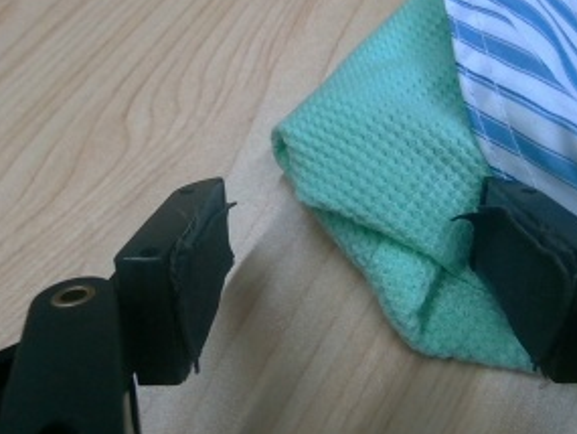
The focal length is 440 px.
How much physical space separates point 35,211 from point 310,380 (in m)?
0.087

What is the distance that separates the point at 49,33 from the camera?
0.153 meters

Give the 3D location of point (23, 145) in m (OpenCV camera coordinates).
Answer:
(-0.078, -0.021, 0.135)

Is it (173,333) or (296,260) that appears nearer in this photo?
(173,333)

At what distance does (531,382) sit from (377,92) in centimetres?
7.2

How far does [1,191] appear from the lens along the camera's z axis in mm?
128

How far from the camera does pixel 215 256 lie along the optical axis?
8.6 centimetres

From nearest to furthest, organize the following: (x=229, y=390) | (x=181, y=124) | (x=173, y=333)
1. (x=173, y=333)
2. (x=229, y=390)
3. (x=181, y=124)

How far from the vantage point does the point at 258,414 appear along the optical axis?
0.316 feet

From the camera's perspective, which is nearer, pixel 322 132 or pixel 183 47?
pixel 322 132

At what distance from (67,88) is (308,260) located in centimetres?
9.6

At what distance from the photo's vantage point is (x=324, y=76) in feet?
0.439

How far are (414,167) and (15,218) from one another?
10.7 cm

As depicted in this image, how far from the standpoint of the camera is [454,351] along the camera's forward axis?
9.5 cm

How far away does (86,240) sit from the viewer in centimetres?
11.9

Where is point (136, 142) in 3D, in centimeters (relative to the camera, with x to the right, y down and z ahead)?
(-4.4, -2.1, 13.1)

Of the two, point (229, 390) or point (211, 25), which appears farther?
point (211, 25)

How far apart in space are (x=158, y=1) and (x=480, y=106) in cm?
12.0

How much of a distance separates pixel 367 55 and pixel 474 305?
0.061 m

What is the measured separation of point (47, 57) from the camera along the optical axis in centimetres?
14.9

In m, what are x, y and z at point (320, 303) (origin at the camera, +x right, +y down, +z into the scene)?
(0.008, 0.021, 0.105)

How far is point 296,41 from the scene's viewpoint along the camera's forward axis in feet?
0.462

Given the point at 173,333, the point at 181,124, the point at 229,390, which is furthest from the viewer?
the point at 181,124
